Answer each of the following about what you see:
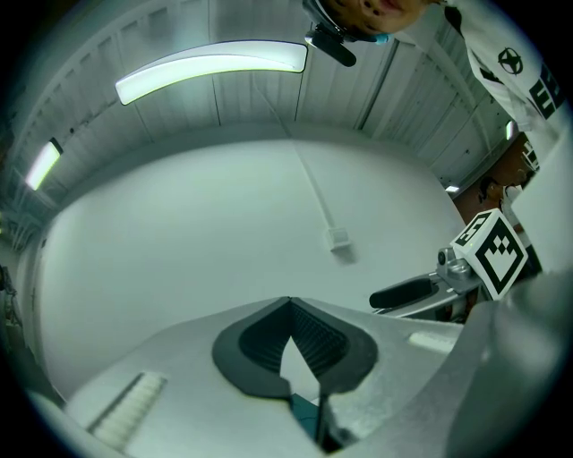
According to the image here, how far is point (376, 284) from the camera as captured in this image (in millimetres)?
505

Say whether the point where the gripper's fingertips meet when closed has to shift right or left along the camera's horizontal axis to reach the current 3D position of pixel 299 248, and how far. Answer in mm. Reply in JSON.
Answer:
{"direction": "right", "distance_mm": 37}

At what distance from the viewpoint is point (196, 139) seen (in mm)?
838

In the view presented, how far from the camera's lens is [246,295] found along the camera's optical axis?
437mm

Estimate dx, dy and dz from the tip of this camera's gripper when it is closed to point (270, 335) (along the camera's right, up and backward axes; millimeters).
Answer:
(-19, -14, 36)

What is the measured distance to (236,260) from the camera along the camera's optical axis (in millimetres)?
488

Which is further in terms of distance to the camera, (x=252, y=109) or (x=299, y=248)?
(x=252, y=109)

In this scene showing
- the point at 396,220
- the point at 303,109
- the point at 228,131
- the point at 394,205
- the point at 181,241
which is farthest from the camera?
the point at 303,109

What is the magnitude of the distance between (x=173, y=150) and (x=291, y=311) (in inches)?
50.87

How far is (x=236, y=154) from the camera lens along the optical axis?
0.769m

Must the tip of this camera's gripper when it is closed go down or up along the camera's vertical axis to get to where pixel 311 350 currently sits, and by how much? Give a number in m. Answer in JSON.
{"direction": "down", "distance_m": 0.027}

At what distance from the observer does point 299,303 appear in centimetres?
9.5

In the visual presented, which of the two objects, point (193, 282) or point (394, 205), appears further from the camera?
point (394, 205)

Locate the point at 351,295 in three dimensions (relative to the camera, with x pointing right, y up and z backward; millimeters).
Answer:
(248, -258, -474)

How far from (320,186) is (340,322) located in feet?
2.390

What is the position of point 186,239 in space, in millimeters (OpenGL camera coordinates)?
(-431, -38, -496)

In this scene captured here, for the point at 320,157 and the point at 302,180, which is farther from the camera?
the point at 320,157

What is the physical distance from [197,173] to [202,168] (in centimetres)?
4.4

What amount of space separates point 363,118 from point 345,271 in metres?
1.637

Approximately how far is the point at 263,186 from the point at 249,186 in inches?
2.88

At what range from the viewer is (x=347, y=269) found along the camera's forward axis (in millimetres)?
521

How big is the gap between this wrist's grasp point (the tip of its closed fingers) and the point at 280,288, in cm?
38.7

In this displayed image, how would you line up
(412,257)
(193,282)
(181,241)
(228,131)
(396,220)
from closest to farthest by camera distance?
(193,282) < (181,241) < (412,257) < (396,220) < (228,131)

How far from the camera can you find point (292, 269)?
1.633 ft

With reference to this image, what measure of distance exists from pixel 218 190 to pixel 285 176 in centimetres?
36.2

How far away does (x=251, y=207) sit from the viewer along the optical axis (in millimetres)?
599

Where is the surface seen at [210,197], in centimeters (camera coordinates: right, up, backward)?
(-38.0, 16.3, -60.4)
